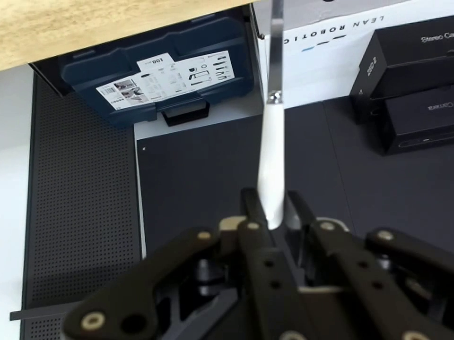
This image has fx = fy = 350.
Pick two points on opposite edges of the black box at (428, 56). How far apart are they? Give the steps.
Actual span ≈ 12.2 cm
Endpoints: (416, 23), (439, 86)
Apparent span = √((439 − 416)² + (86 − 23)²) = 67 px
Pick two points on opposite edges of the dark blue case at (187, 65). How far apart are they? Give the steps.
Actual span ≈ 37.3 cm
Endpoints: (80, 94), (248, 49)
Apparent span = √((248 − 80)² + (94 − 49)²) = 174 px
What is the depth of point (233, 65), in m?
0.754
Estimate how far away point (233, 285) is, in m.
0.126
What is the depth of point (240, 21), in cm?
64.0
